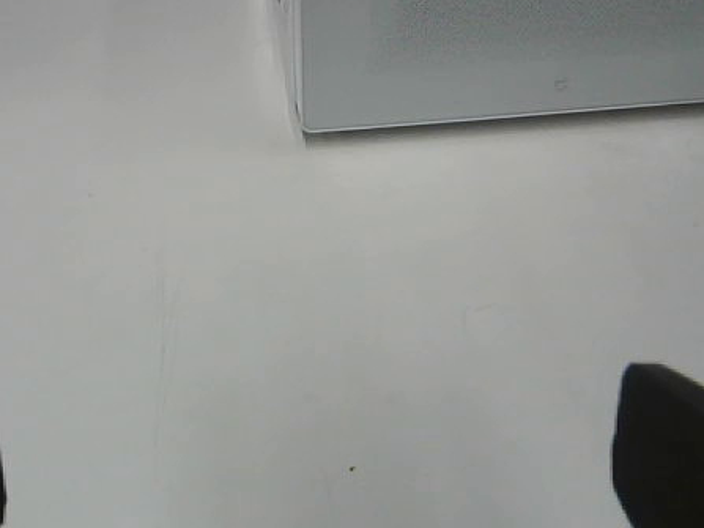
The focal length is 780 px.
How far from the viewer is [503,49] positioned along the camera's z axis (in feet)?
1.641

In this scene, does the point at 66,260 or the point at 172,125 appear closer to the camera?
the point at 66,260

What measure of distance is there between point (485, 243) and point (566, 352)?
3.39 inches

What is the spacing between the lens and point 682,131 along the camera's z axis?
558mm

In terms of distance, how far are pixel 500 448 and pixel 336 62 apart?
25.0 cm

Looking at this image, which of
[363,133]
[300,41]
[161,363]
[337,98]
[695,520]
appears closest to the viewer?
[695,520]

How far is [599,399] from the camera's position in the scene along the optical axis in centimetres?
41.8

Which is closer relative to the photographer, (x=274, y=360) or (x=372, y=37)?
(x=274, y=360)

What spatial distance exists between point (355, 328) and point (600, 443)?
140 mm

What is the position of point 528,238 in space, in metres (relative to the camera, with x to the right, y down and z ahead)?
(0.109, -0.016, 0.490)

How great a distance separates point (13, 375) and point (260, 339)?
0.135 m

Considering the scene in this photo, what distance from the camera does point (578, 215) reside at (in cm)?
50.4

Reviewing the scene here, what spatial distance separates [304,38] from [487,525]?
28.9 cm

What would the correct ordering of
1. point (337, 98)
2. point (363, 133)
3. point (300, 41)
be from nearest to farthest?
point (300, 41), point (337, 98), point (363, 133)

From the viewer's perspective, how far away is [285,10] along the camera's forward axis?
0.528 metres

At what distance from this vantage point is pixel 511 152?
541mm

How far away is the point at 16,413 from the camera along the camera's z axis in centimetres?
40.3

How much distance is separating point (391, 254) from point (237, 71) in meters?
0.217

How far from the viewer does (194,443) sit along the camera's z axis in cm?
39.5

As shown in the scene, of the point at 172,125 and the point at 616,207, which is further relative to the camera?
the point at 172,125

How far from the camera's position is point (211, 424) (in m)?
0.402

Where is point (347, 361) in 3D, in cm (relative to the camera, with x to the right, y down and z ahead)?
(-0.3, 5.4, 42.9)

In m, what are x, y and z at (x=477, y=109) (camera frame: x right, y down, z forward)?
(0.086, -0.106, 0.536)
